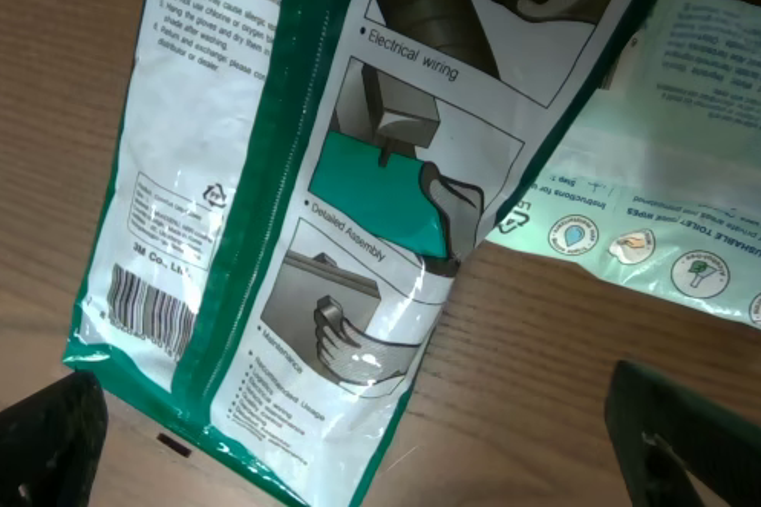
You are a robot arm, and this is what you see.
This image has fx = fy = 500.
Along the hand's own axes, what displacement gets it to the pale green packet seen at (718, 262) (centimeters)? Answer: Right 9.8cm, up 0.9cm and forward 4.4cm.
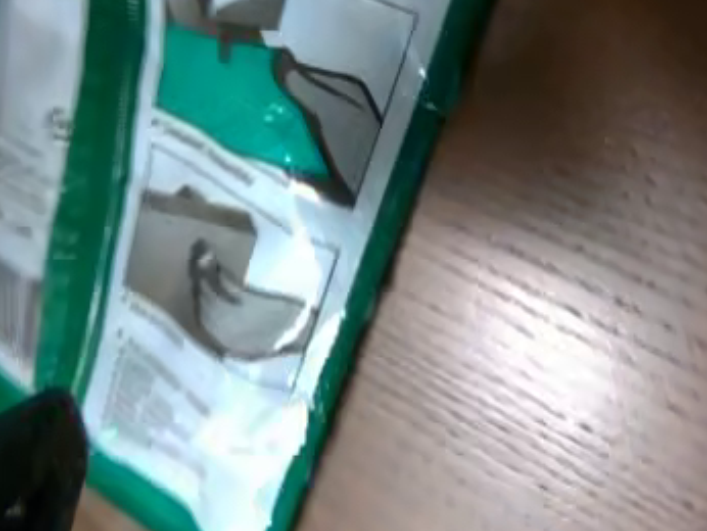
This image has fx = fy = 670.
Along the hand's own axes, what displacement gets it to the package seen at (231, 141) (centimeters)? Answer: Left 4.0cm, up 2.0cm and forward 7.1cm.
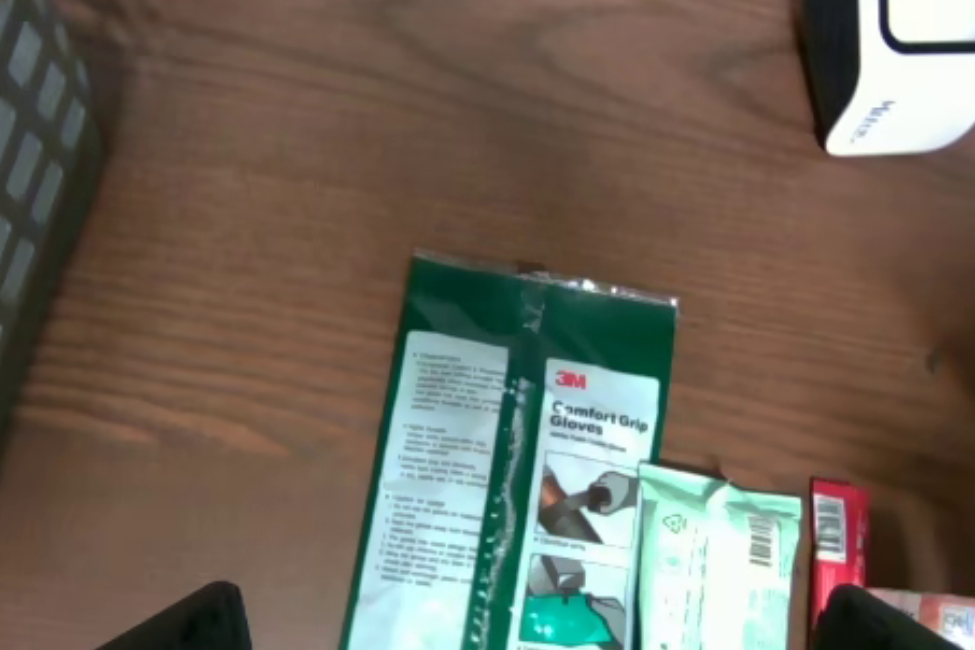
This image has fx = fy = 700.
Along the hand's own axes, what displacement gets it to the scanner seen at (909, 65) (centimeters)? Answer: Right 19.6cm, up 5.9cm and forward 31.8cm.
